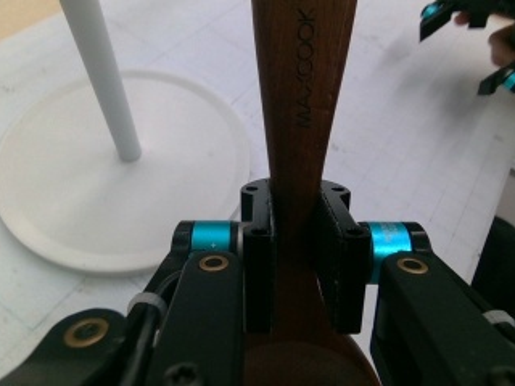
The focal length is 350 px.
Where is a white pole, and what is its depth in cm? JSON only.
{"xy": [119, 118], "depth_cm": 25.2}
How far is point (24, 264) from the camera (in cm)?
24.9
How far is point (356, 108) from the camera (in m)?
0.383
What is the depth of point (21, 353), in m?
0.221
